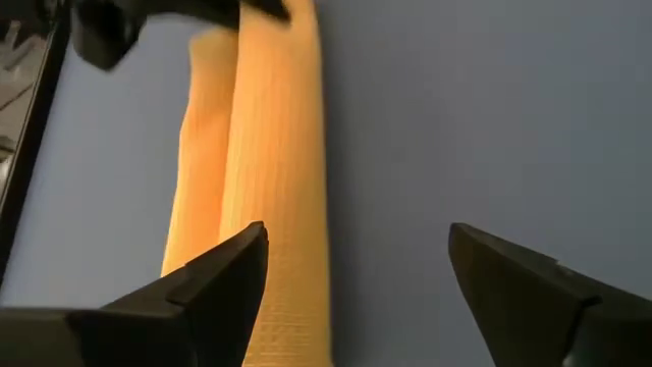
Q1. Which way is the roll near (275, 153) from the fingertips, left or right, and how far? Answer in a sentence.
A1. The sideways correction needed to align the end effector with the roll near (275, 153) is 0.038 metres to the left.

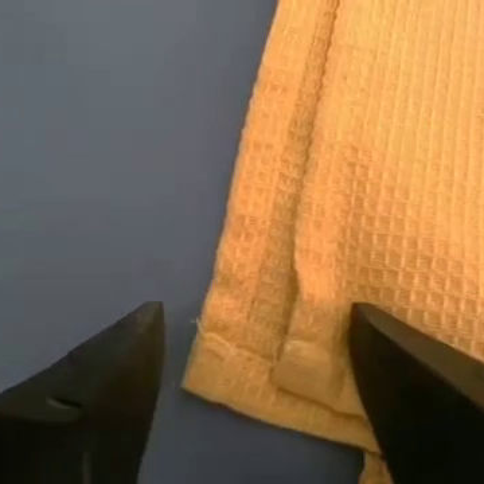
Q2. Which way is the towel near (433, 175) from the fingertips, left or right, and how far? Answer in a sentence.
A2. The sideways correction needed to align the end effector with the towel near (433, 175) is 0.045 metres to the right.

